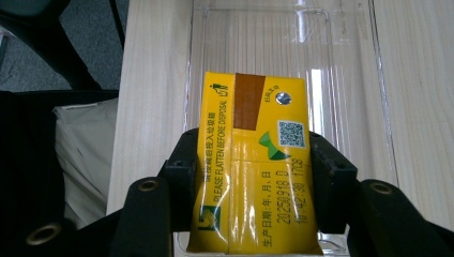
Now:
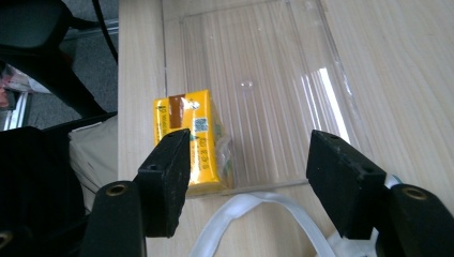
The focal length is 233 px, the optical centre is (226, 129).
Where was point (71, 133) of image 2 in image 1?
[60, 110]
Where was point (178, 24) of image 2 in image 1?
[201, 15]
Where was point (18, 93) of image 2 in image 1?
out of view
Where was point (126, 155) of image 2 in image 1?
[126, 159]
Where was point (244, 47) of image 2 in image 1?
[271, 59]
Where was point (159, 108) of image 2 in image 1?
moved
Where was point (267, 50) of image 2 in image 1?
[295, 68]
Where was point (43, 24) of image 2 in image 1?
out of view
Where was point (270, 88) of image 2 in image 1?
hidden
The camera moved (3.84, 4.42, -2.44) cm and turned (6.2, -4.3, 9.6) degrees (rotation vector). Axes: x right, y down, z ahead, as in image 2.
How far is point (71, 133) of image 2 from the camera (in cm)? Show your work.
Match in image 1: (60, 110)
Lens distortion: small
Corrected for the turn = (60, 110) rotated by (-6.2, 4.3, -9.6) degrees = (86, 161)
Shift in y = 161 - 133 = 28 px
Pixels from centre = 161 - 129 = 32 px
Depth = (focal length · move down - pixels from centre · move ahead) / shift = (233 · 4.42 - 32 · (-2.44)) / 28 = (1029.86 - (-78.08)) / 28 = 1107.94 / 28 = 39.6 cm
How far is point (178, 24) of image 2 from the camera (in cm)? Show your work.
Match in image 1: (201, 15)
Lens distortion: small
Corrected for the turn = (201, 15) rotated by (-6.2, 4.3, -9.6) degrees = (204, 49)
Shift in x = 204 - 178 = 26 px
Pixels from centre = 204 - 226 = -22 px
Depth = (focal length · move right - pixels from centre · move ahead) / shift = (233 · 3.84 - (-22) · (-2.44)) / 26 = (894.72 - 53.68) / 26 = 841.04 / 26 = 32.3 cm
